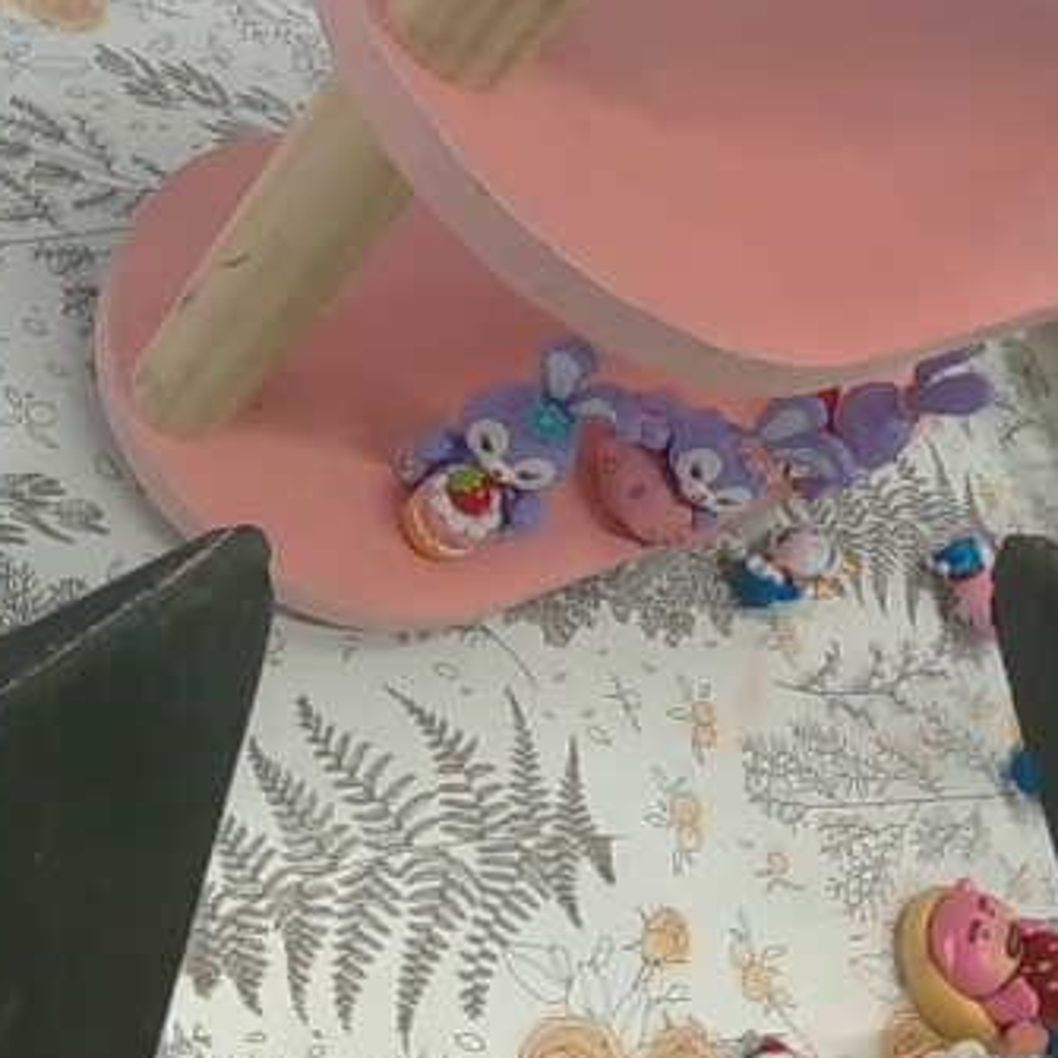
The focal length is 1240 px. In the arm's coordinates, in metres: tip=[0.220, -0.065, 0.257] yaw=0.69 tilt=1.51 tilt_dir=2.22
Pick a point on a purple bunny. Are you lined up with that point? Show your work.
Purple bunny: at (516, 431)
Going straight down, the gripper lands at: (76, 926)
Gap right in the picture ≈ 0.068 m
Gap up in the picture ≈ 0.132 m
Picture right, in the arm's axes = (cos(yaw), sin(yaw)) = (cos(0.69), sin(0.69)) = (0.771, 0.637)
Picture up, in the arm's axes = (-sin(yaw), cos(yaw)) = (-0.637, 0.771)
Move = gap right * picture right + gap up * picture up = 0.068 * (0.771, 0.637) + 0.132 * (-0.637, 0.771) = (-0.032, 0.145) m
Goal = tip + move = (0.220, -0.065) + (-0.032, 0.145) = (0.188, 0.080) m
Length of the move = sqrt((-0.032)^2 + 0.145^2) = 0.148 m
Lined up (within 0.02 m)? 0.148 >= 0.02, so no
